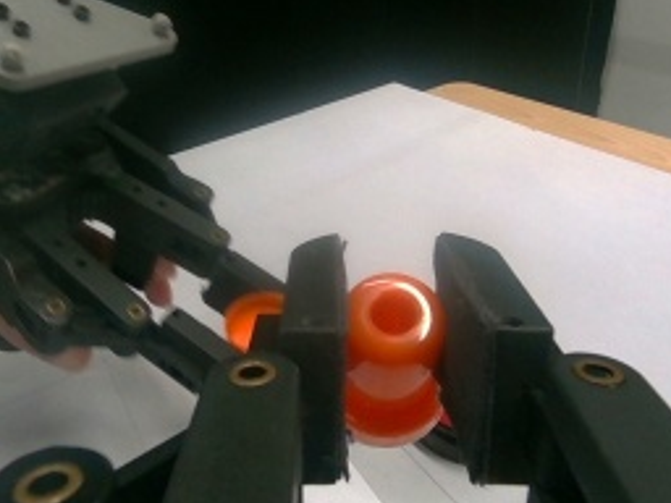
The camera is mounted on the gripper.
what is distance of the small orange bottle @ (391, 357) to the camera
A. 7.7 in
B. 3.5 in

B

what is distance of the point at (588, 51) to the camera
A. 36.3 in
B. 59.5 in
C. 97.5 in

B

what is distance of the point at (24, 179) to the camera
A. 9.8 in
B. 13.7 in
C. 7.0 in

C

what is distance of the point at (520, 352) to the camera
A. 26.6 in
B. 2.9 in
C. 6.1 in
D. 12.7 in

B

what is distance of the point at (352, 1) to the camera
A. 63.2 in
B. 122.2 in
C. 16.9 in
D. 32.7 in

D

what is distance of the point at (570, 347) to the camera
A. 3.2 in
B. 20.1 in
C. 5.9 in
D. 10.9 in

D

